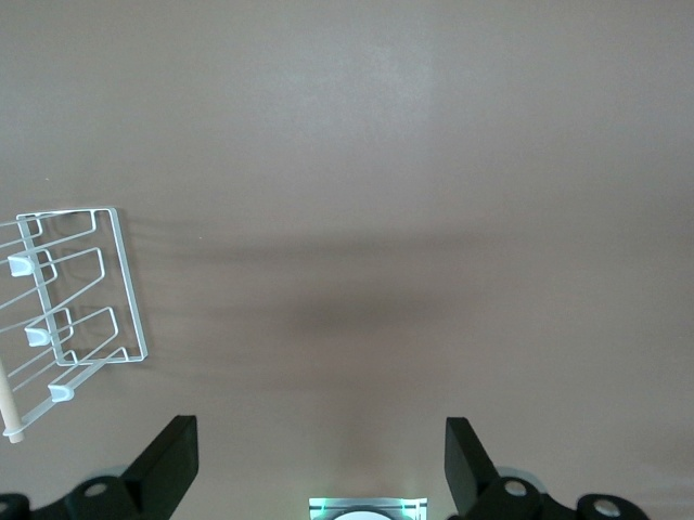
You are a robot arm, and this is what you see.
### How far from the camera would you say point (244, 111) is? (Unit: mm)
Around 532 millimeters.

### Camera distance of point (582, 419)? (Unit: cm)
Around 64.8 centimeters.

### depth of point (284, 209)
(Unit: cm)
Point (284, 209) sits about 56.7 centimeters away.

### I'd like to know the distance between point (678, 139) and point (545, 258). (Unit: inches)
They're about 8.5 inches apart.

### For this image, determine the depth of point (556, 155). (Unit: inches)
The depth is 21.2 inches.

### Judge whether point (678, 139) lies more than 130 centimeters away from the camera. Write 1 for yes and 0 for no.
0

